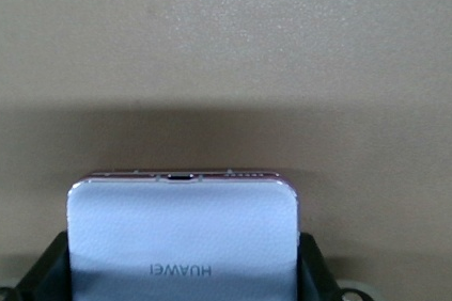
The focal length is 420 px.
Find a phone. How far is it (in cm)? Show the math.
Position in the image: (183, 256)
Endpoints: (71, 256), (296, 256)
Span in the image = 296 − 71 = 225 px
Actual span ≈ 7.0 cm
Distance from the camera = focal length × actual span / span in the image = 420 × 7.0 / 225 = 13.1 cm
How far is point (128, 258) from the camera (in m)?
0.128
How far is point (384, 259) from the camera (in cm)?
14.5
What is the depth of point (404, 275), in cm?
14.5
